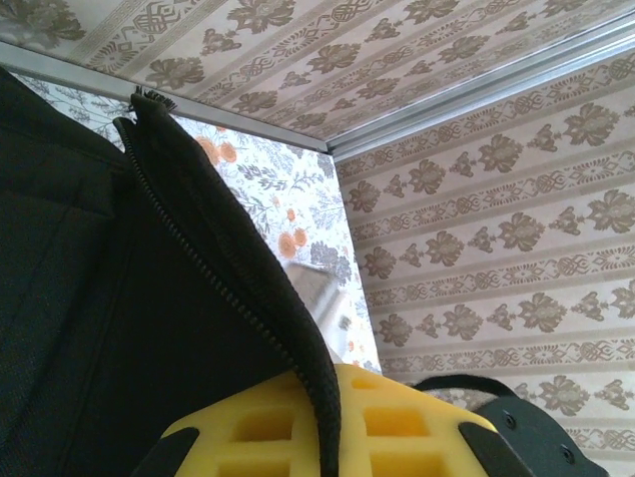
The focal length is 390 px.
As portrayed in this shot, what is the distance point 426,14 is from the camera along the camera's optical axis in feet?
1.473

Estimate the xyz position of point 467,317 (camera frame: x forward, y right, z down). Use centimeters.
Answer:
(71.8, 27.7, 14.6)

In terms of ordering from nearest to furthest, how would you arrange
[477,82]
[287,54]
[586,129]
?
[287,54] < [586,129] < [477,82]

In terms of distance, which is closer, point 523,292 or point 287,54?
point 287,54

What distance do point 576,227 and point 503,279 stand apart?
0.461 ft

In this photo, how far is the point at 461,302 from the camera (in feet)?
2.368

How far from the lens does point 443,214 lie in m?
0.732

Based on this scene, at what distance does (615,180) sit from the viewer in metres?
0.590

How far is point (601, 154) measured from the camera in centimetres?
59.7

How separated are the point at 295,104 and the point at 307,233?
0.674ft

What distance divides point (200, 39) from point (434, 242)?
0.529 metres

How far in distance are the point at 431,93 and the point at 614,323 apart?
0.477 m

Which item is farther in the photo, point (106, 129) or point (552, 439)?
point (106, 129)

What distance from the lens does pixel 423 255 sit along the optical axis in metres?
0.756

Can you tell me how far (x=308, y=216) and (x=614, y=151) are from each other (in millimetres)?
484

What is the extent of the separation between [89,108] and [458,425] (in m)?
0.426

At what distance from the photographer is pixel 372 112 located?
717mm

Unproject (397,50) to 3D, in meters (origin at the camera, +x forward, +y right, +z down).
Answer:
(0.515, 0.106, -0.249)

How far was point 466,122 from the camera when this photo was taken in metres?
0.701

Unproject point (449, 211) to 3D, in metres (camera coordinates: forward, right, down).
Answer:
(0.726, 0.246, -0.050)

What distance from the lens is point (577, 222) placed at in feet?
2.029

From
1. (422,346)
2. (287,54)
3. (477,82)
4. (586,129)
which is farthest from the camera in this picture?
(422,346)

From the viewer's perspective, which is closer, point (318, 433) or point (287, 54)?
point (318, 433)
